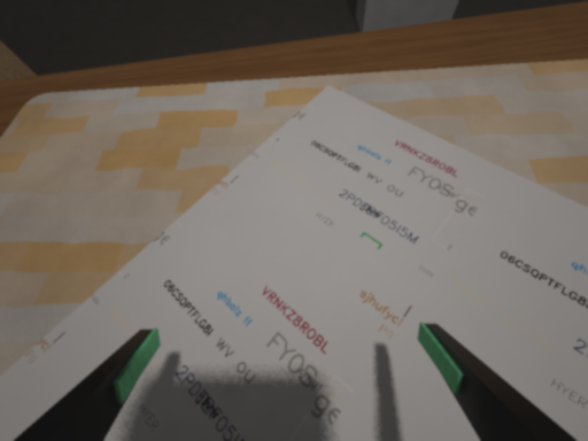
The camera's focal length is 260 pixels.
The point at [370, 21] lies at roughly 1220 mm from the camera.
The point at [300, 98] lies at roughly 180 mm from the camera.
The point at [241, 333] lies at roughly 115 mm from the camera.
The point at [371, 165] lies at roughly 149 mm from the camera.
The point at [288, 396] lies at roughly 103 mm from the camera.
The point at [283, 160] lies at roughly 157 mm from the camera.
